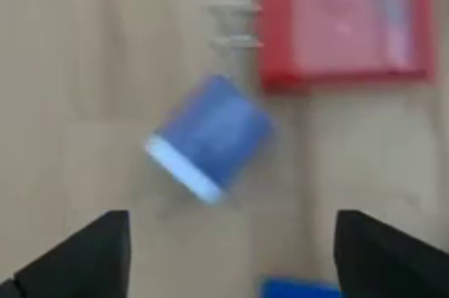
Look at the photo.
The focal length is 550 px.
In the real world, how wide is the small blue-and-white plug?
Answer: 0.035 meters.
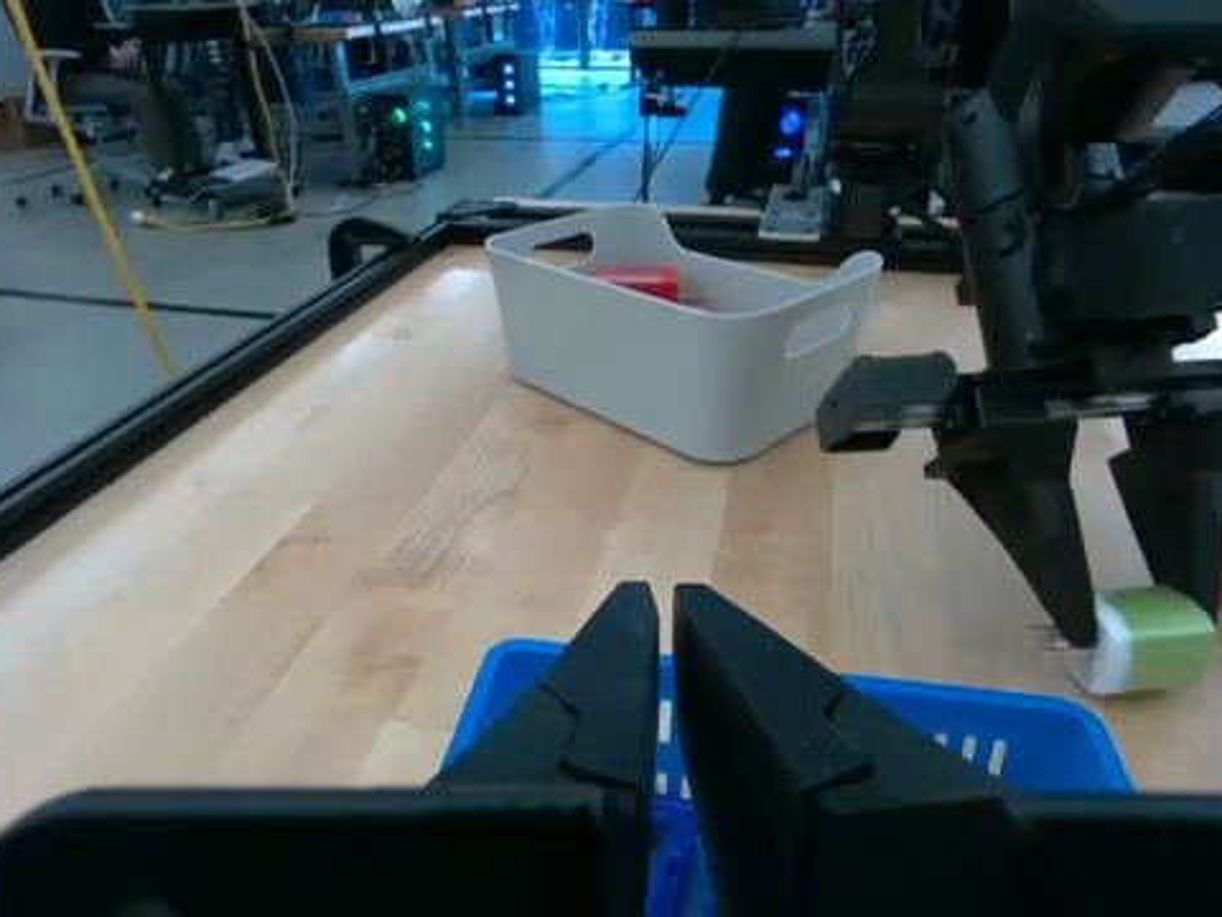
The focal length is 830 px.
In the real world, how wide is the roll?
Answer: 0.036 meters.
